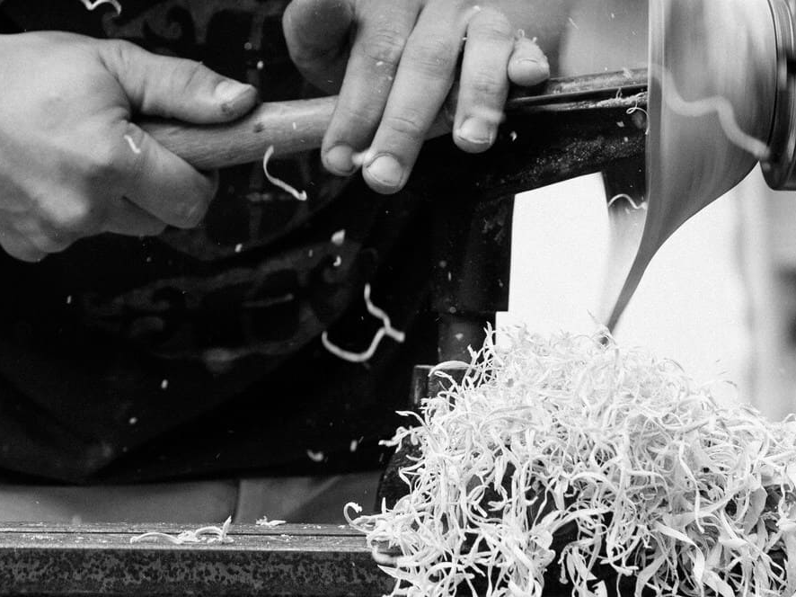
- What is the distance between the camera and the wooden tool handle, in meters?
- About 1.28 metres
